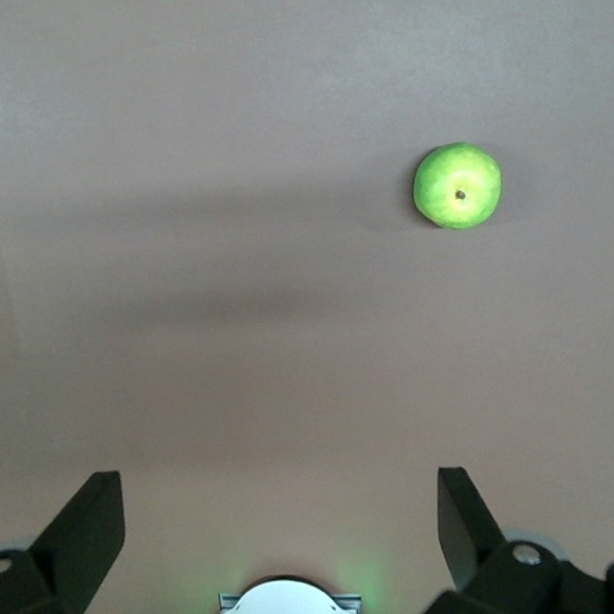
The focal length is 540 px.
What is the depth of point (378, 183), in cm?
53.9
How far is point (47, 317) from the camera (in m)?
0.594
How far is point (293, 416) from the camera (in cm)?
61.8
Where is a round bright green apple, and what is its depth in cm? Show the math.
Location: (458, 177)
Opposite edges: (414, 185), (499, 185)
Size in the image = 499 - 414 = 85 px
Actual size: about 7.6 cm
Distance from the camera = focal length * actual size / size in the image = 540 * 7.6 / 85 = 48.3 cm
